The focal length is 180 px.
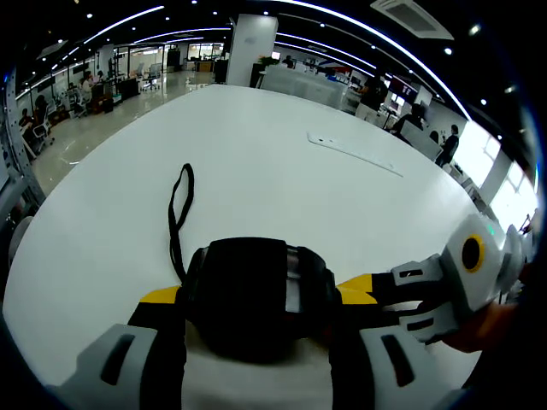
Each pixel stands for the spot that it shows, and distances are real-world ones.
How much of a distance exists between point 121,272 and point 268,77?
3.447ft

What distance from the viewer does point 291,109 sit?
559mm

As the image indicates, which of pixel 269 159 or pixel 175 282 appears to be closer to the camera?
pixel 175 282

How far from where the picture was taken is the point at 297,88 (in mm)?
813

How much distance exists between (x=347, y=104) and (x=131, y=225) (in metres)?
3.31

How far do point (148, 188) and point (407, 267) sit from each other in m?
0.30

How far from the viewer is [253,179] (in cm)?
23.9

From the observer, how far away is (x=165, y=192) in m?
0.19

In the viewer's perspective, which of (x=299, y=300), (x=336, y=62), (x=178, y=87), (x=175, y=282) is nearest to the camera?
(x=299, y=300)

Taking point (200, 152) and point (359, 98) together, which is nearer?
point (200, 152)

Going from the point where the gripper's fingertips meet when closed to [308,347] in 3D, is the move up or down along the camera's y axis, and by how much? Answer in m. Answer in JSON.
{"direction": "down", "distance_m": 0.053}

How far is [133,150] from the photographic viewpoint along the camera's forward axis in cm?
24.2

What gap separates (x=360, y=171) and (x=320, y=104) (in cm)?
65.4

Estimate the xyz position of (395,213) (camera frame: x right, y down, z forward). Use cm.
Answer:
(22.6, 0.9, 25.7)

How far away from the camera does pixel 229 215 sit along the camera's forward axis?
7.44 inches

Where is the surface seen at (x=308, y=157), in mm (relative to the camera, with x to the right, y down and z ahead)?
(76, -92, 314)

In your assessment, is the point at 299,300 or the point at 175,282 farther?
the point at 175,282

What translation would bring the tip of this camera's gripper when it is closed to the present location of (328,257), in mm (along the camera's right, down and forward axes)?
(61, -7, 59)

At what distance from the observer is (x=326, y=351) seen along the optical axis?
0.11m

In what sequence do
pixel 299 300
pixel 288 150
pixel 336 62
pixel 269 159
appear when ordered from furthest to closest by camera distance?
pixel 336 62, pixel 288 150, pixel 269 159, pixel 299 300

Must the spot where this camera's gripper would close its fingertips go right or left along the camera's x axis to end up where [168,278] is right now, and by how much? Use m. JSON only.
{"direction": "left", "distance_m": 0.087}

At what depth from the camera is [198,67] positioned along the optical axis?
4.08m

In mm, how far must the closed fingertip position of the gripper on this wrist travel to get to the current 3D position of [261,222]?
88

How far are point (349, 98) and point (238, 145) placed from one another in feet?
10.07

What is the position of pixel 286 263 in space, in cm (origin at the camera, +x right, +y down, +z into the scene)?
(0.8, 2.3, 7.2)

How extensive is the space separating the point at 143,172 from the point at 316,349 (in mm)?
289

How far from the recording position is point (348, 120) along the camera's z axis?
2.232 ft
